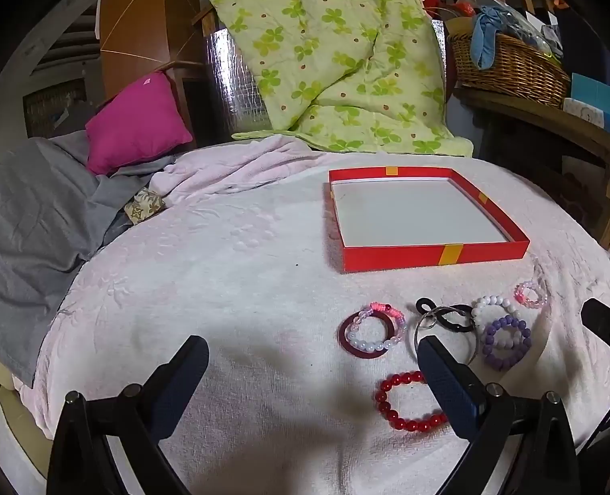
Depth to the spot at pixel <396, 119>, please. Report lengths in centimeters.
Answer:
74.9 cm
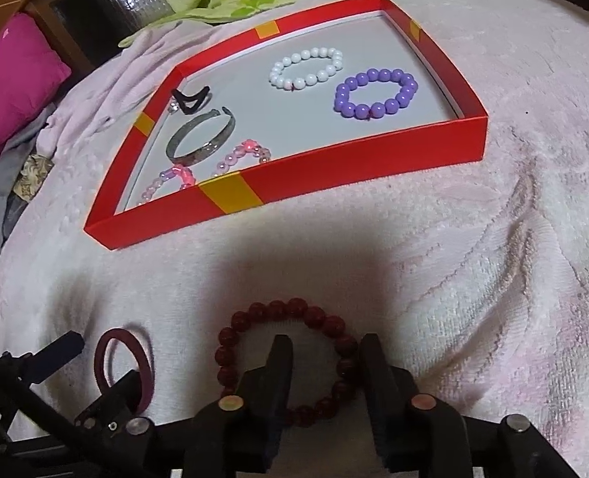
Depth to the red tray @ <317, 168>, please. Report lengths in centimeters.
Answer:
15.1 cm
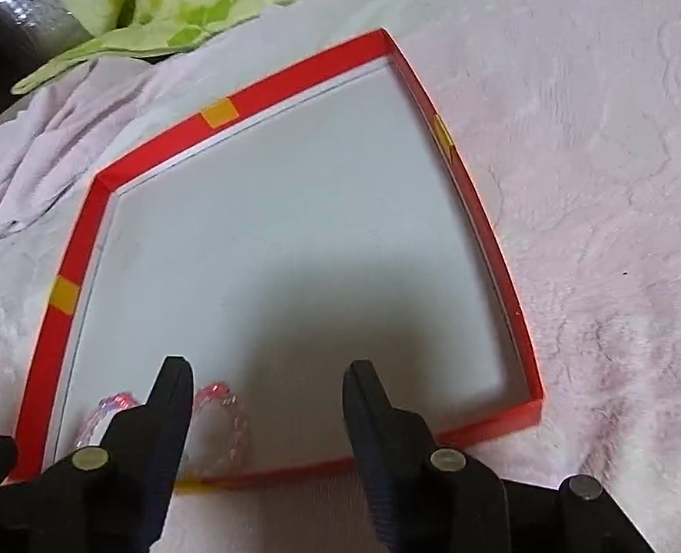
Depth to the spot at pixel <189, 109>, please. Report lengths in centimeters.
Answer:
42.2 cm
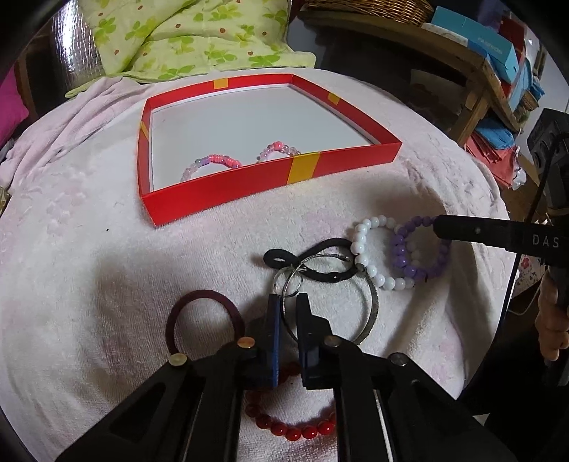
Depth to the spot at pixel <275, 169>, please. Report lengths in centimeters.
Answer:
15.6 cm
